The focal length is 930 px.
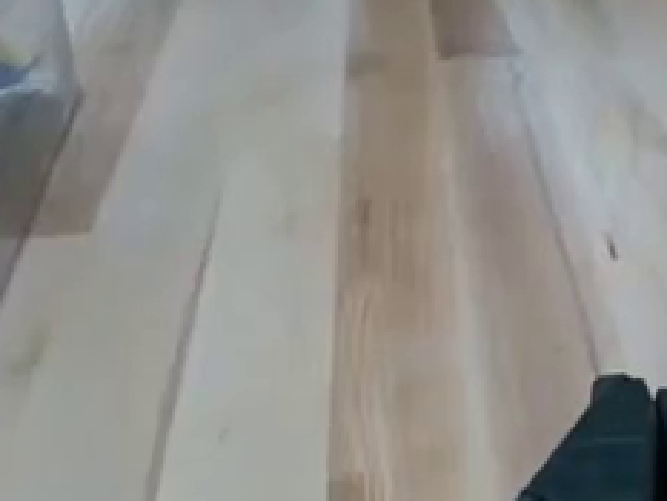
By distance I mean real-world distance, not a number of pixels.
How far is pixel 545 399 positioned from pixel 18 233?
0.675ft

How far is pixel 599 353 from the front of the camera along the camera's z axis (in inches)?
10.65

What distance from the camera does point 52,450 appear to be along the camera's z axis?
0.278 m

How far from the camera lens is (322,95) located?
1.400ft

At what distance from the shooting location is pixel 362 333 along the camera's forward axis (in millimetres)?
295

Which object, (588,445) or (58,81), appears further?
(58,81)

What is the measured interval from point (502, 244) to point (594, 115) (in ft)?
0.320

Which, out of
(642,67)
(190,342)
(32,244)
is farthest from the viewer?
(642,67)

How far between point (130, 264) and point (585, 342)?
15.9cm

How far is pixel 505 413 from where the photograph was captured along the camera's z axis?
10.17 inches

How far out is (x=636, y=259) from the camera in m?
0.304

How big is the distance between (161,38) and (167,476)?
0.944ft

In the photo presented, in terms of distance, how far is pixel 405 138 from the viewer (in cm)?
38.8

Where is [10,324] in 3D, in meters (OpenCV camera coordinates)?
(-0.098, 0.024, 0.326)

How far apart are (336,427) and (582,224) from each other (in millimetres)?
119

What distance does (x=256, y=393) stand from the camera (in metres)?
0.282

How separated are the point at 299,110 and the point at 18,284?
0.450 ft

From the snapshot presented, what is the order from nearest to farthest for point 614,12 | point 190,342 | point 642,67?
1. point 190,342
2. point 642,67
3. point 614,12

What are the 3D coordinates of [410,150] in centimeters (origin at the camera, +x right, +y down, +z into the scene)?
(3.2, -4.0, 37.9)

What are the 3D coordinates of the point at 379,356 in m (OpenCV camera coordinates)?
(0.015, 0.032, 0.285)

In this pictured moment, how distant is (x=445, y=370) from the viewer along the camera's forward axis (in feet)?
0.906

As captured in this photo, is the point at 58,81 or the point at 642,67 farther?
the point at 58,81
